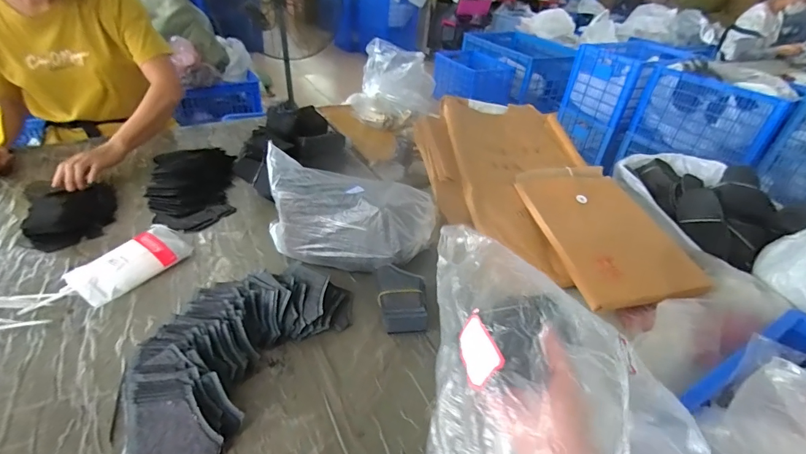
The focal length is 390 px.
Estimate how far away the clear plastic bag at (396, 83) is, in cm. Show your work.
Endpoints: (362, 78), (436, 103)
Physical size ≈ 24.0 cm
Apparent size = sqrt((436 - 362)^2 + (103 - 78)^2) = 78 px
Distance = focal length * physical size / apparent size = 390 * 24.0 / 78 = 120.0 cm
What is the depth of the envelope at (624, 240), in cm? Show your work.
Endpoints: (518, 175), (709, 288)
Physical size ≈ 46.2 cm
Apparent size = sqrt((709 - 518)^2 + (288 - 175)^2) = 222 px
Distance = focal length * physical size / apparent size = 390 * 46.2 / 222 = 81.2 cm
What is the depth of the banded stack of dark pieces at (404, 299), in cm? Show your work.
Endpoints: (393, 265), (393, 334)
Physical size ≈ 11.2 cm
Apparent size = 334 - 265 = 69 px
Distance = focal length * physical size / apparent size = 390 * 11.2 / 69 = 63.3 cm
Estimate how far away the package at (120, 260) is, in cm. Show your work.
Endpoints: (78, 294), (186, 234)
Physical size ≈ 21.9 cm
Apparent size = sqrt((186 - 78)^2 + (294 - 234)^2) = 124 px
Distance = focal length * physical size / apparent size = 390 * 21.9 / 124 = 68.9 cm
